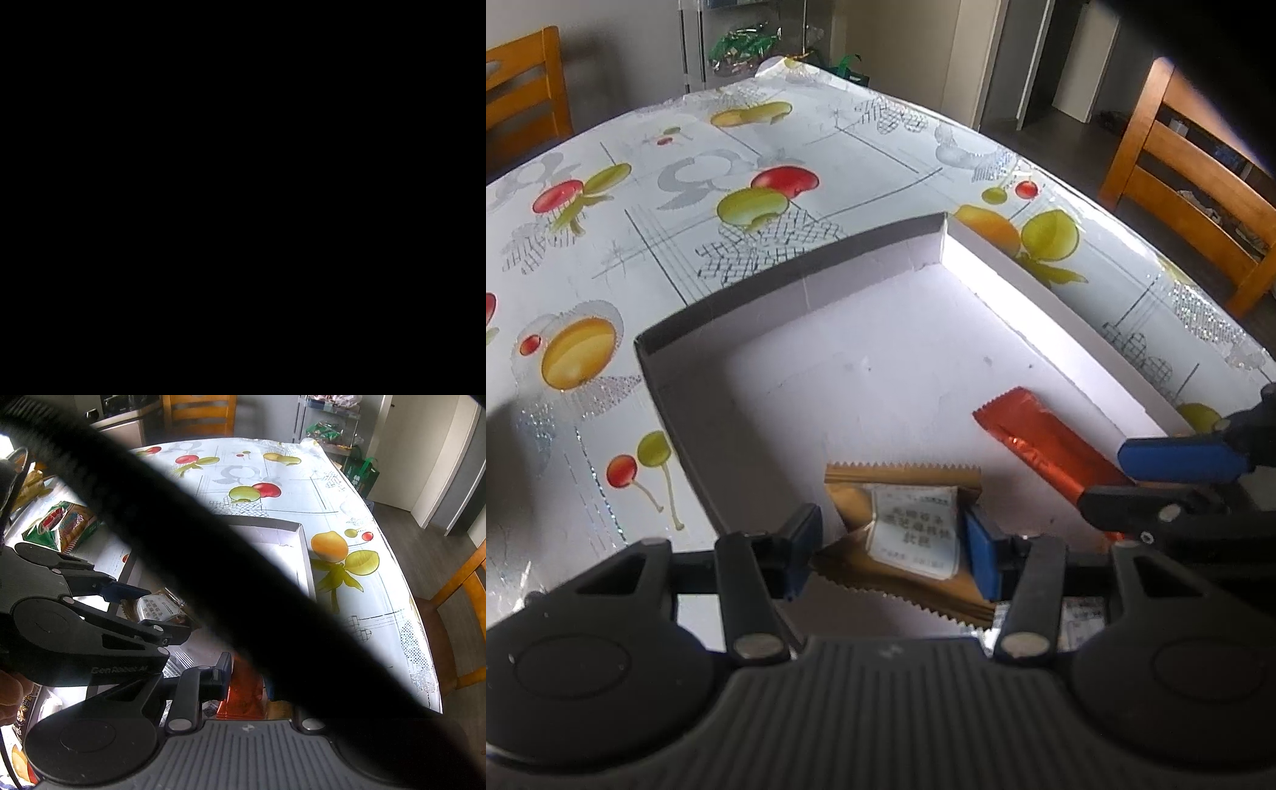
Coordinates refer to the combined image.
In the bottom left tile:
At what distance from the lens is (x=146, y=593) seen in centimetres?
19.4

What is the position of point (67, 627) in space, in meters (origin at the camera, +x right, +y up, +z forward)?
(-0.082, -0.011, 0.079)

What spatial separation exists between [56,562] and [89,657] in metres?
0.104

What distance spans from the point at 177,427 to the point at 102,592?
1.361 m

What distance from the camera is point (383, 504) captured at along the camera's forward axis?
1.733 m

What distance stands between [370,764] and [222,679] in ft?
0.255

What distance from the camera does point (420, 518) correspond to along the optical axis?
1.633 metres

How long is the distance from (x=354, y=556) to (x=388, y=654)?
0.136 metres

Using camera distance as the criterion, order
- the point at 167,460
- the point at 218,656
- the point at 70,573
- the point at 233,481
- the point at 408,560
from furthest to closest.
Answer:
1. the point at 408,560
2. the point at 167,460
3. the point at 233,481
4. the point at 218,656
5. the point at 70,573

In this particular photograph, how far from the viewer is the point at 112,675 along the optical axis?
8.6cm

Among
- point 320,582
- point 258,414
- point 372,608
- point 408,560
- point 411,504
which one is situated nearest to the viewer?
point 372,608

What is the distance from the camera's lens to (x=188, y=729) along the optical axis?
2.14 inches

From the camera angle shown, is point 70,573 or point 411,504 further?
point 411,504

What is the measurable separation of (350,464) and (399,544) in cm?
76.5

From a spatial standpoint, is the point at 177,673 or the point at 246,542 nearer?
the point at 177,673

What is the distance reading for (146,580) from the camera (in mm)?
246

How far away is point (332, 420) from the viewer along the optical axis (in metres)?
0.936

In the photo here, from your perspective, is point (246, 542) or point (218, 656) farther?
point (246, 542)

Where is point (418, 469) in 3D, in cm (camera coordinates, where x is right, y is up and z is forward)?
(151.6, 119.8, 131.2)

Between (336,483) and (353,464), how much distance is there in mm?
1115

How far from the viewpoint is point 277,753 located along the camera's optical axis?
0.046 m

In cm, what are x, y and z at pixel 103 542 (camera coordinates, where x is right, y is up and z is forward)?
(-22.3, 9.3, 28.7)

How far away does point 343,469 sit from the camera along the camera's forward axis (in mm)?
1166
